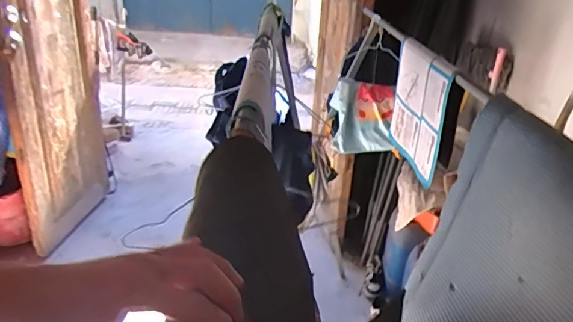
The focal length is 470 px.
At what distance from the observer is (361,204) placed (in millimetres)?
2328

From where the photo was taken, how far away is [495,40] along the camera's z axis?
6.463 feet

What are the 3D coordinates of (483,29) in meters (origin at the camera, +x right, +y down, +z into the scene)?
(0.892, -0.597, 2.042)

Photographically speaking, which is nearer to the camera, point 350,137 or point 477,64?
point 350,137

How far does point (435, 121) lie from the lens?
111.5 centimetres

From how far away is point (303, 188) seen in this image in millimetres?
1244

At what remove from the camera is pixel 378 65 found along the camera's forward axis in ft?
5.574

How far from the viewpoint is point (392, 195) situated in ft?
7.337

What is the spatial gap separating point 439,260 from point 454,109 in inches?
15.65

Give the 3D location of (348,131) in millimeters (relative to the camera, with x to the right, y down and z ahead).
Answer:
(231, -108, 1708)

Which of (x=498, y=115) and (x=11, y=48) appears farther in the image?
(x=11, y=48)

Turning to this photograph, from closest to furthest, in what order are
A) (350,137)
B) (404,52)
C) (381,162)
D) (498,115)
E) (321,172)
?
(498,115) < (404,52) < (350,137) < (321,172) < (381,162)

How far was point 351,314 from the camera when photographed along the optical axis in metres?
2.003

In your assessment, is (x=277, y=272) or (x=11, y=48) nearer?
(x=277, y=272)

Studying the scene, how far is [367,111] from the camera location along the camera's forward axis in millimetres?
1674

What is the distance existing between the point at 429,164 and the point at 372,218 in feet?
3.884

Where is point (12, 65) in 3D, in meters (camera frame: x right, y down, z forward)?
(-1.119, -0.394, 2.078)

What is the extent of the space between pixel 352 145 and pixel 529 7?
0.894m

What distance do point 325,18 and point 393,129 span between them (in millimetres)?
1097

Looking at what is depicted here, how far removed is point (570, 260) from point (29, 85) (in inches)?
83.43

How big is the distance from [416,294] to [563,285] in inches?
13.12

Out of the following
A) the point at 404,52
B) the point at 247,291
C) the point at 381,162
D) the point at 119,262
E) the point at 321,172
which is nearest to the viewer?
the point at 119,262

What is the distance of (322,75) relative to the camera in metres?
2.393
